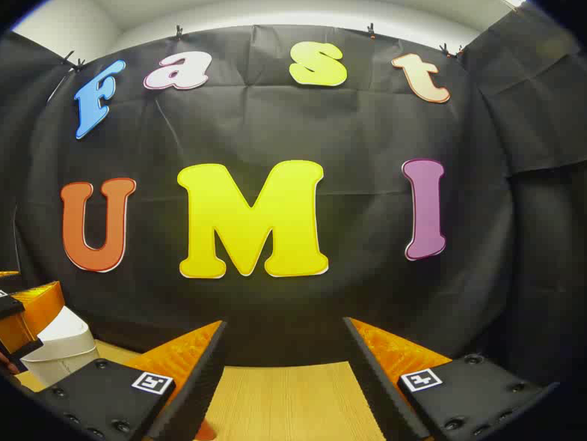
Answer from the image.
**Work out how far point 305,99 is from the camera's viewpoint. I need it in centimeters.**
54.1 cm.

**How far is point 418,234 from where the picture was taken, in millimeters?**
538 mm.

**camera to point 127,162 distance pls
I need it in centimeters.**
48.2 cm.

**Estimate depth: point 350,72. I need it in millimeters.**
571 mm.

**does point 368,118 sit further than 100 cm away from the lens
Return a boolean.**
False

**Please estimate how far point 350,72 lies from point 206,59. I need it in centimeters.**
43.5 cm.

